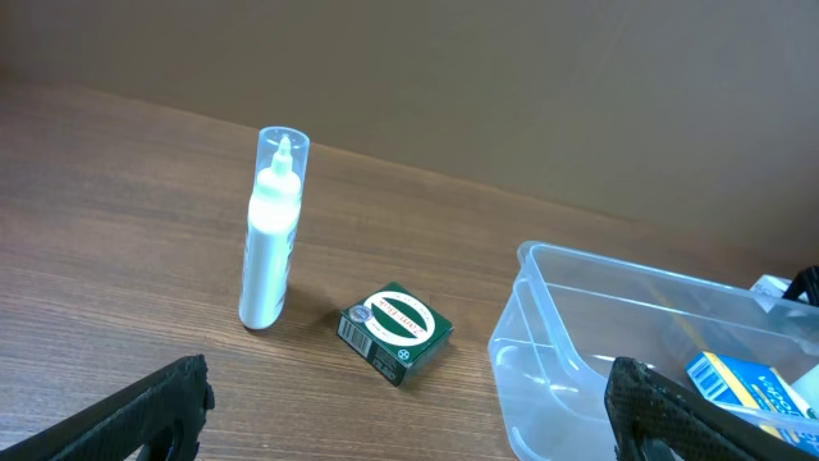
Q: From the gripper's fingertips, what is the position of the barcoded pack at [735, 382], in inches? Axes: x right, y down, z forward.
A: (10.6, 3.6, 9.7)
